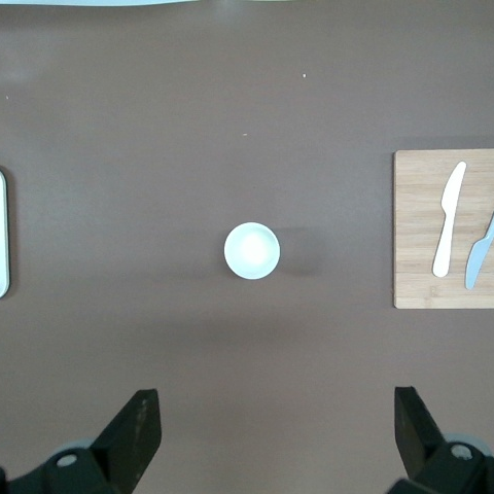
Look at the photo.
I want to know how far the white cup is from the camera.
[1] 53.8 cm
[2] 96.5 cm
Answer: [1]
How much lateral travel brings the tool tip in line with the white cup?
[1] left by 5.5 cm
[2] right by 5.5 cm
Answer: [1]
